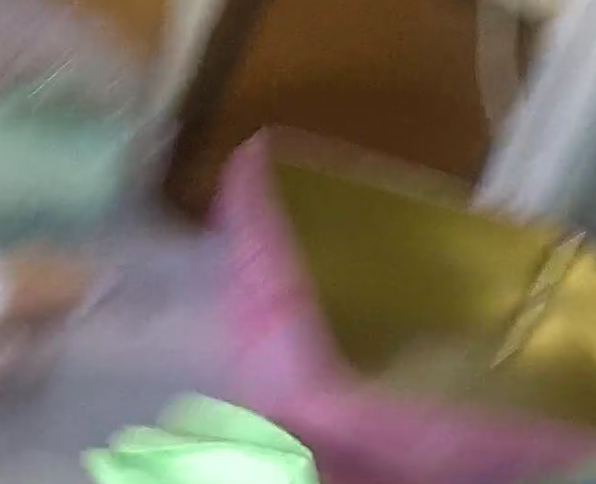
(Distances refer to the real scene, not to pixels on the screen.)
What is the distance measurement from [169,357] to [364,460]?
134 mm

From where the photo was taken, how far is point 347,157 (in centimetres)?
60.2

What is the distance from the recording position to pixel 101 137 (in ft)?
1.316

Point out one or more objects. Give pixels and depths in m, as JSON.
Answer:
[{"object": "brown board", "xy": [350, 56], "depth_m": 0.557}]

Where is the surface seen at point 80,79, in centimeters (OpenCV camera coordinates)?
(-12.6, -9.9, 38.5)

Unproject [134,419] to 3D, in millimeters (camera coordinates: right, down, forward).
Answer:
(-71, 74, 283)

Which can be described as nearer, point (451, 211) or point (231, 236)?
point (231, 236)

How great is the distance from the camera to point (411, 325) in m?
0.519

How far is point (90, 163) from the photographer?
40.3cm

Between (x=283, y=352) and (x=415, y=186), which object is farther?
(x=415, y=186)

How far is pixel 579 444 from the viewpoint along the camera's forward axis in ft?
0.822

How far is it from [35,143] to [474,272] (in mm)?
357

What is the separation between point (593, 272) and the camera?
1.747 ft

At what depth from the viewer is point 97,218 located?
1.379 ft

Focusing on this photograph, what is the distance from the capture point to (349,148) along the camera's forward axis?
0.596 meters

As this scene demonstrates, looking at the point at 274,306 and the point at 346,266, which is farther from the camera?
the point at 346,266

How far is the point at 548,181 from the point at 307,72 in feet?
0.945

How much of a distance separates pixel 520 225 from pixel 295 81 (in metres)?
0.216
